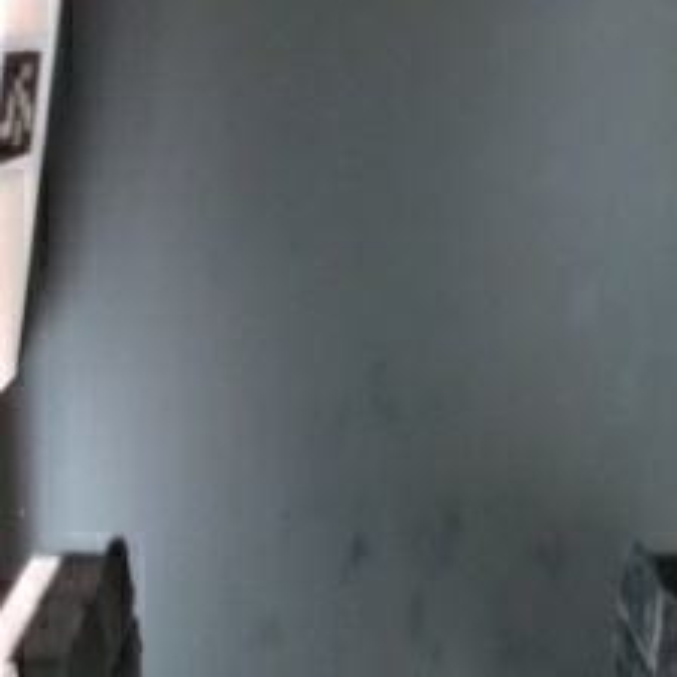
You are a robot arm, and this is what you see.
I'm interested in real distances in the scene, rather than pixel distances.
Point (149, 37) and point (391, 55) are 8.1 centimetres apart.
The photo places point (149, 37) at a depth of 16.0 centimetres.
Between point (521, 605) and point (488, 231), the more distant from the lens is point (521, 605).
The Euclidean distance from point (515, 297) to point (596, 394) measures 4.1 centimetres.
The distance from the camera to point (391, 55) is 16.4 centimetres.
